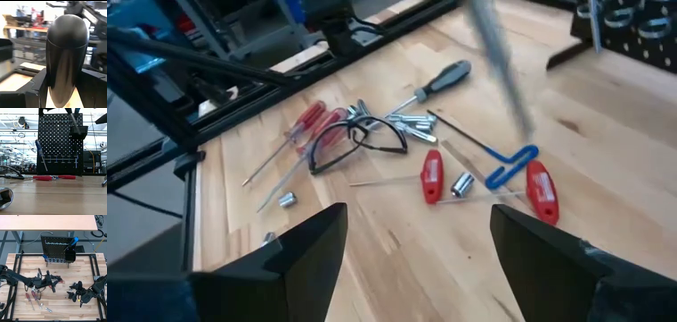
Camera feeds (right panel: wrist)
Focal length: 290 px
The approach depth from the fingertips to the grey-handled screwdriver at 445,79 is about 37.0 cm.
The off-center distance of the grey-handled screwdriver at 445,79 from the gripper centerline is 7.1 cm right.
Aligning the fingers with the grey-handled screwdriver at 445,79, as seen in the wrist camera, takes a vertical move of 1.8 cm up.
